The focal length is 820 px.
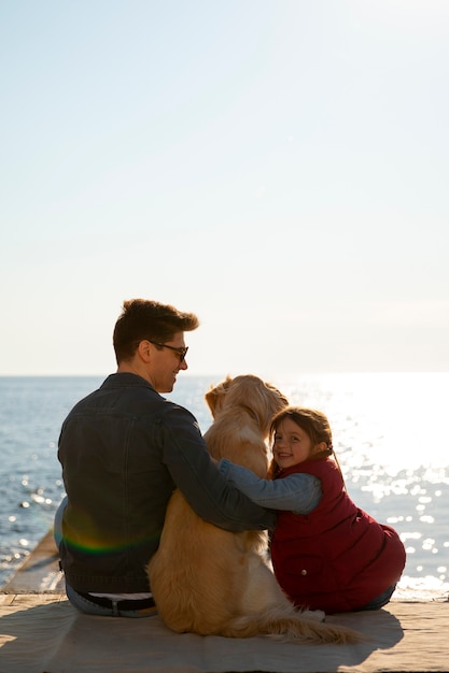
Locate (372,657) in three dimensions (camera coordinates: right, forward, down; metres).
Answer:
(0.85, 4.69, 1.84)

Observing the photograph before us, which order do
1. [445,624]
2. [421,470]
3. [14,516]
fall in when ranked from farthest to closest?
1. [421,470]
2. [14,516]
3. [445,624]

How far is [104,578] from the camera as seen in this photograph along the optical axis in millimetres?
5422

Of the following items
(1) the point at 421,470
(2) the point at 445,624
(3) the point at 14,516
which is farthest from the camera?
(1) the point at 421,470

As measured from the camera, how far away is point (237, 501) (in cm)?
510

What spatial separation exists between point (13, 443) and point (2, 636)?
62.4 meters

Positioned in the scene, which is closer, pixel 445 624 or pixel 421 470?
pixel 445 624

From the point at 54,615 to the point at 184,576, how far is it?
138 cm

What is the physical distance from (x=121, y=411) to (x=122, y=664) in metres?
1.52

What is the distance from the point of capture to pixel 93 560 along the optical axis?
5414mm

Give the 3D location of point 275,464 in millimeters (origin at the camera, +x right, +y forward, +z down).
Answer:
(364, 5895, 926)

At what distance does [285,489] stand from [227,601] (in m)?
0.81

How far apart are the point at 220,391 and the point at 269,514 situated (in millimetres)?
1198

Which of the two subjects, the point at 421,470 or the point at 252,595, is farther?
the point at 421,470

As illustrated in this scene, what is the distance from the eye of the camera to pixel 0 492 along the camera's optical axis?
3578 cm

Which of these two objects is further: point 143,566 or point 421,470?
point 421,470

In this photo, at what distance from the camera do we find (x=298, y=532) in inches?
221

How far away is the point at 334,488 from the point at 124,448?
4.82 ft

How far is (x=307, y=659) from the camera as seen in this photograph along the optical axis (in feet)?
15.1

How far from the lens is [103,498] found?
17.4 ft

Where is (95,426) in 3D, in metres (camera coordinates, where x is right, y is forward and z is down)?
(-0.83, 5.28, 0.58)

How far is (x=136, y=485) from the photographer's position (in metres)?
5.23

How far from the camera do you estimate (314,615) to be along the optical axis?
5301mm
